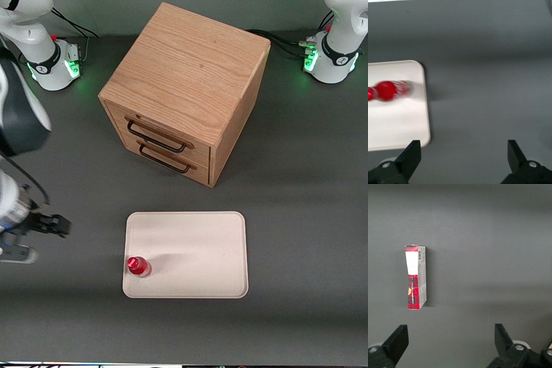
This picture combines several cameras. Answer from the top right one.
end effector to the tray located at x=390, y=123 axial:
29cm.
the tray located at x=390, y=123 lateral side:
Left.
